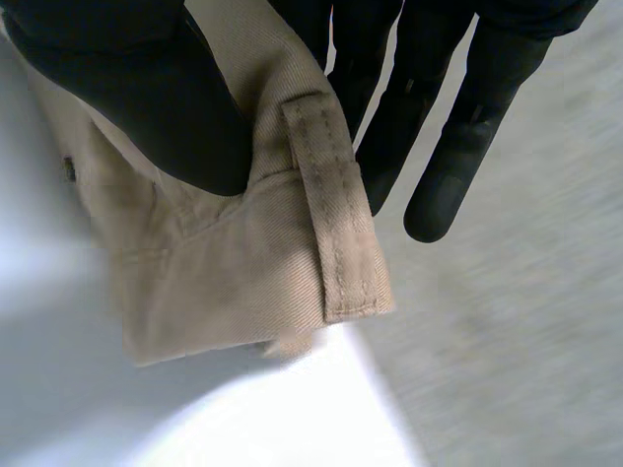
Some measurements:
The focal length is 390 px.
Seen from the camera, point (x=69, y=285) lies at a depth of 22 cm.
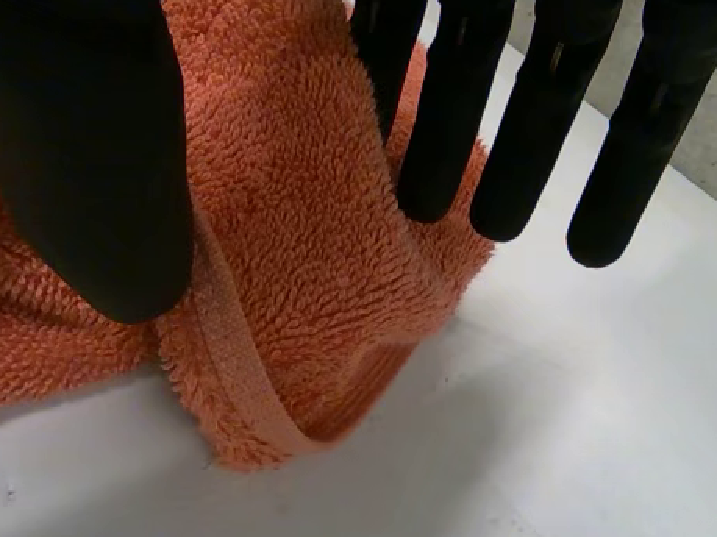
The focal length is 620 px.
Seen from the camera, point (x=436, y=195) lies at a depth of 14 cm.
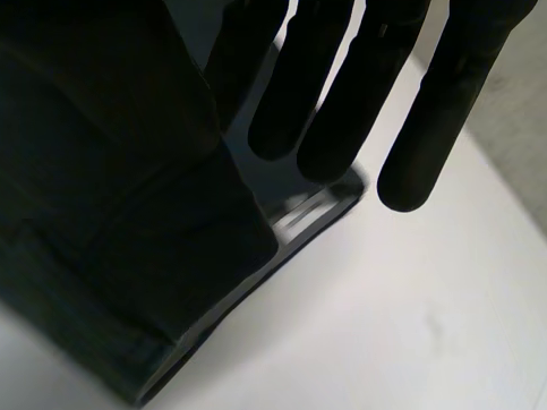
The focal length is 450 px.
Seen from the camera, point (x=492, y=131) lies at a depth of 67 cm.
